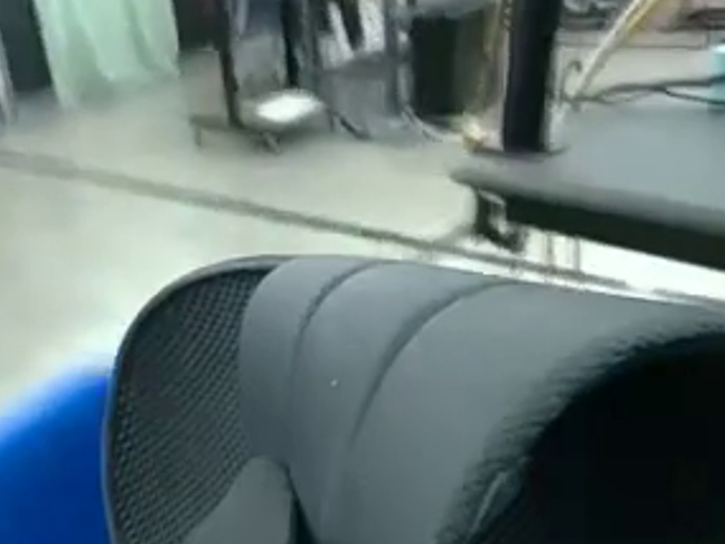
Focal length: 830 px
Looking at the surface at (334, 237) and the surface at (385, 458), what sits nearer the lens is the surface at (385, 458).
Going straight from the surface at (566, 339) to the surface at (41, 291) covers 320.5cm.
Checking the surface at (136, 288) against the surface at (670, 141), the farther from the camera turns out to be the surface at (136, 288).
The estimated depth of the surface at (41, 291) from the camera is 303.1cm.
